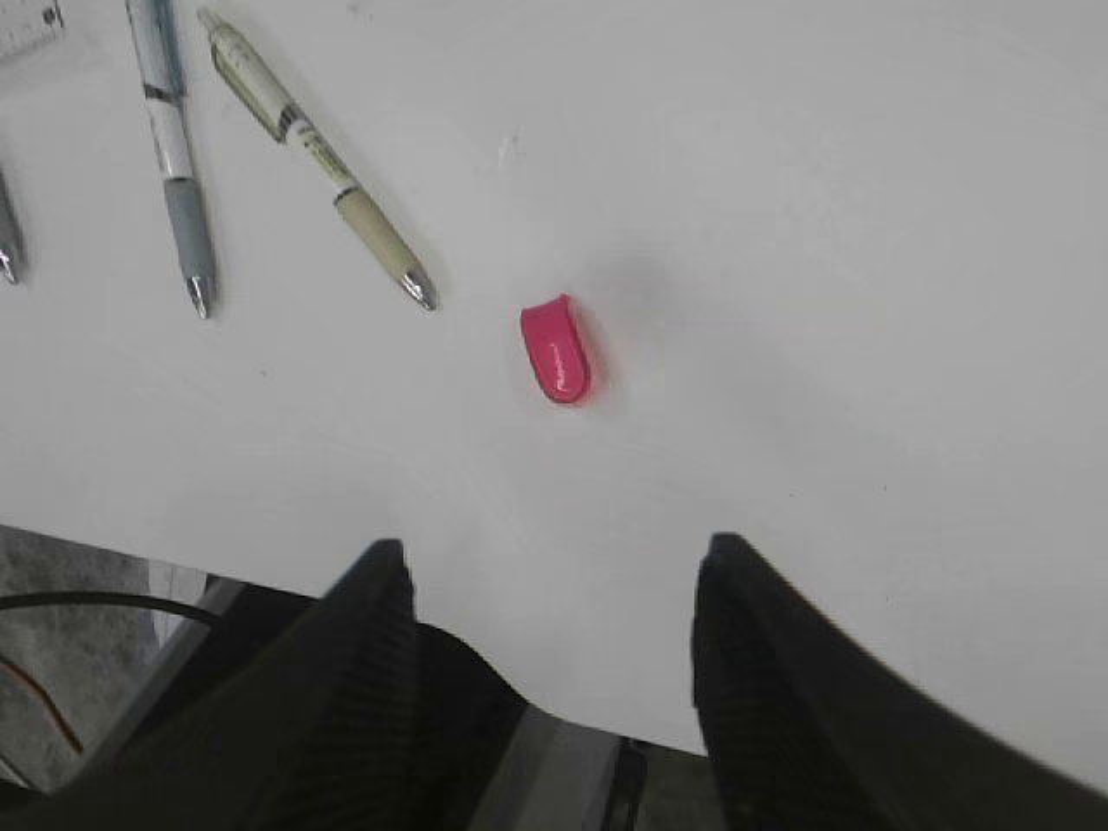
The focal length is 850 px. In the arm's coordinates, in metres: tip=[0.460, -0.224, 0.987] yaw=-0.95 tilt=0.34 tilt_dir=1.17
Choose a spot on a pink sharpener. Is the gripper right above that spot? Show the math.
Pink sharpener: pixel (558, 350)
Where the gripper would land: (638, 379)
Gap right in the picture ≈ -0.025 m
Gap up in the picture ≈ 0.014 m
Picture right, in the arm's axes = (cos(yaw), sin(yaw)) = (cos(-0.95), sin(-0.95)) = (0.582, -0.813)
Picture up, in the arm's axes = (-sin(yaw), cos(yaw)) = (0.813, 0.582)
Move = gap right * picture right + gap up * picture up = -0.025 * (0.582, -0.813) + 0.014 * (0.813, 0.582) = (-0.003, 0.028) m
New position = tip + move = (0.460, -0.224) + (-0.003, 0.028) = (0.457, -0.196) m
Distance to move = sqrt((-0.003)^2 + 0.028^2) = 0.028 m
Lined up (within 0.02 m)? 0.028 >= 0.02, so no
